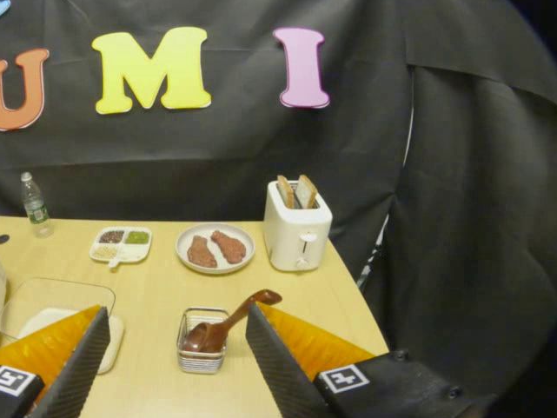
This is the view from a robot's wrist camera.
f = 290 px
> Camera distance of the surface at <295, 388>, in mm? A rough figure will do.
81 millimeters.
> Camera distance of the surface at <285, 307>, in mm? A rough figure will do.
552 millimeters.
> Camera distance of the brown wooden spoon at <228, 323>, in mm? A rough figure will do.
379 millimeters.
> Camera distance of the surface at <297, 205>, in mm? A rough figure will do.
664 millimeters.
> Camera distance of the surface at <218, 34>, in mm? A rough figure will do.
682 millimeters.
